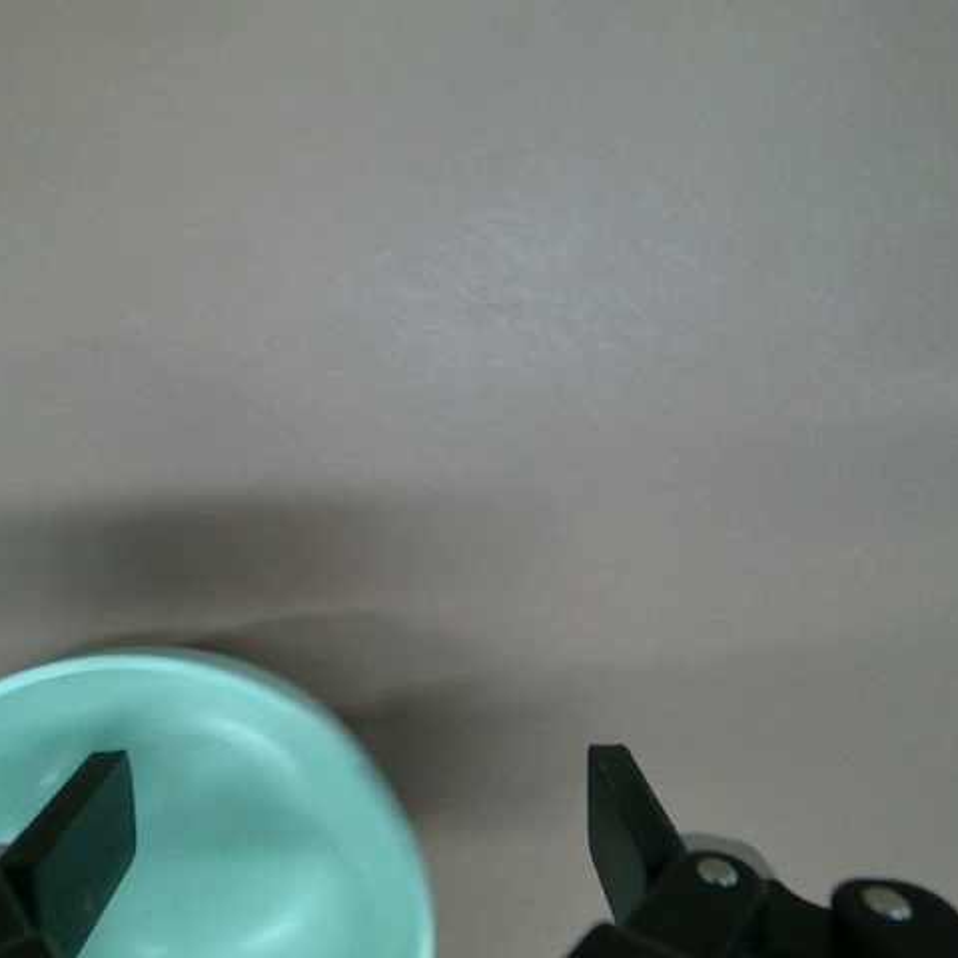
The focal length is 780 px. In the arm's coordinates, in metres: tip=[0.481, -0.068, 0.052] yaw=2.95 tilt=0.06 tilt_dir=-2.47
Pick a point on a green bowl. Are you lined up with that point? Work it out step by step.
Green bowl: pixel (276, 843)
Spot straight below the gripper: (364, 686)
Gap right in the image ≈ -0.023 m
Gap up in the image ≈ -0.037 m
Image right, in the arm's axes = (cos(yaw), sin(yaw)) = (cos(2.95), sin(2.95)) = (-0.982, 0.190)
Image up, in the arm's axes = (-sin(yaw), cos(yaw)) = (-0.190, -0.982)
Move = gap right × image right + gap up × image up = -0.023 × (-0.982, 0.190) + (-0.037) × (-0.190, -0.982) = (0.030, 0.032) m
Goal = tip + move = (0.481, -0.068) + (0.030, 0.032) = (0.511, -0.036) m
Length of the move = √(0.030² + 0.032²) = 0.044 m
Lined up (within 0.02 m)? 0.044 ≥ 0.02, so no
